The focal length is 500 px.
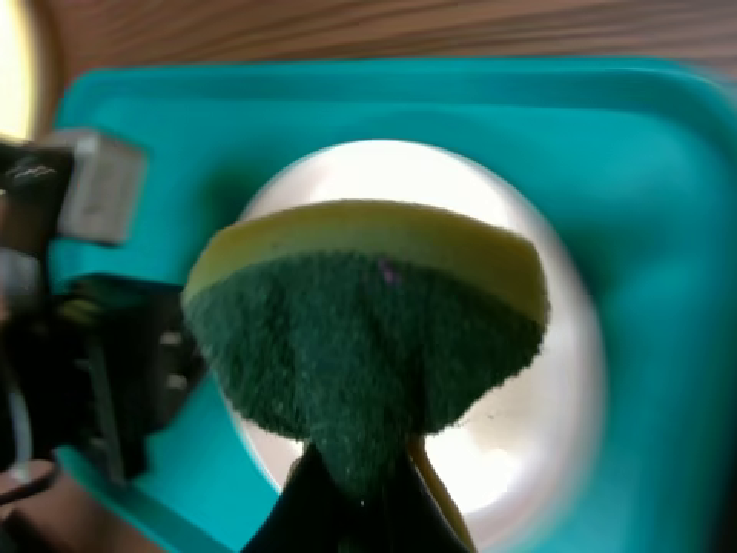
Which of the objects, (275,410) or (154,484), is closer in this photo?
(275,410)

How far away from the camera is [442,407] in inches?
3.03

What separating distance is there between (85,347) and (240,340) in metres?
0.130

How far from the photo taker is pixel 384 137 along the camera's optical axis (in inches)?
9.06

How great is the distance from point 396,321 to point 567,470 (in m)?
0.162

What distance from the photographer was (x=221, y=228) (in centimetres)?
28.8

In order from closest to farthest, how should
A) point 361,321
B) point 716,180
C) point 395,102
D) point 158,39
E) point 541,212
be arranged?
point 361,321
point 716,180
point 541,212
point 395,102
point 158,39

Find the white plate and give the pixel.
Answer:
(528, 415)

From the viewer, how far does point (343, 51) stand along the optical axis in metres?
0.241

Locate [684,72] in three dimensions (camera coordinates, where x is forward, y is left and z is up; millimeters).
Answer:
(168, -106, 68)

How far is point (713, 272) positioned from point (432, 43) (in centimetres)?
14.2

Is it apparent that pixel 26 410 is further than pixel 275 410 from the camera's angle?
Yes

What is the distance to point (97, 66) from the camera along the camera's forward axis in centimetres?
34.5

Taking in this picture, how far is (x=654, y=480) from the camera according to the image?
0.602 feet

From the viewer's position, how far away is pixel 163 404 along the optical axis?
198mm

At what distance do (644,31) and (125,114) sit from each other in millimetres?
302

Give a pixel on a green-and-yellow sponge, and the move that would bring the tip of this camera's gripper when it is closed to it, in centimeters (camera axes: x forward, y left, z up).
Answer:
[367, 329], offset (-2.3, -0.3, 2.7)

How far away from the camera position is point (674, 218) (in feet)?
0.574

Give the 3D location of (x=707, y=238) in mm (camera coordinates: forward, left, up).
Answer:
(170, -114, 13)
